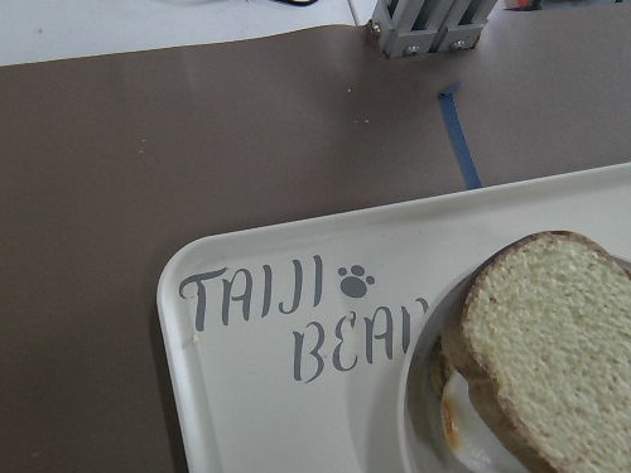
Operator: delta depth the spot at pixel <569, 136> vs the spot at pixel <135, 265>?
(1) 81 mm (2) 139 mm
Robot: 1
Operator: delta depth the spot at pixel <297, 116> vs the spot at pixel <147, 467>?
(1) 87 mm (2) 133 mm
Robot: 1
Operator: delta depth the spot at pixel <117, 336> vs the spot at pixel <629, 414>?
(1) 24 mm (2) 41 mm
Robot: 2
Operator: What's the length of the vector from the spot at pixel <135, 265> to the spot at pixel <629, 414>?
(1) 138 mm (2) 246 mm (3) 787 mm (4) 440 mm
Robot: 2
